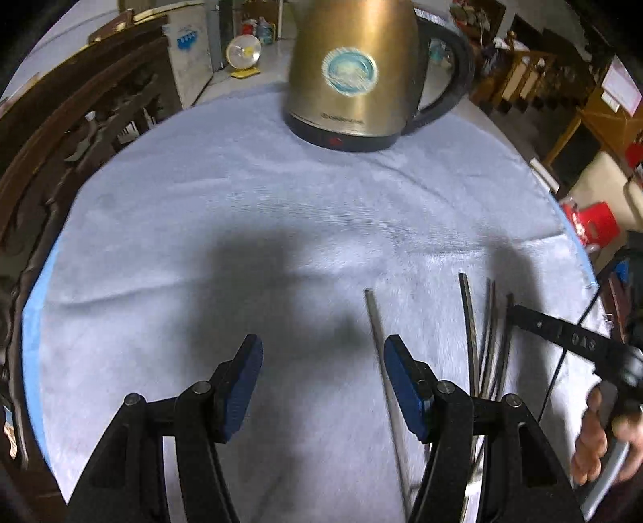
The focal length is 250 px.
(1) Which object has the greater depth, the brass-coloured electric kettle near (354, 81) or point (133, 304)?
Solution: the brass-coloured electric kettle near (354, 81)
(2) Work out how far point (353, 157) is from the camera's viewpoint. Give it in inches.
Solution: approx. 9.7 in
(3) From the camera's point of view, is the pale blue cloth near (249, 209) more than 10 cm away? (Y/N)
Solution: Y
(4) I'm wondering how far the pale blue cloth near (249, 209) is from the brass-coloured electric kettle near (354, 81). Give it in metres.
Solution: approx. 0.175 m
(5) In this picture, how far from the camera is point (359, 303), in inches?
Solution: approx. 7.0 in
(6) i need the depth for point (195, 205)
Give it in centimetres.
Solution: approx. 20.2 cm
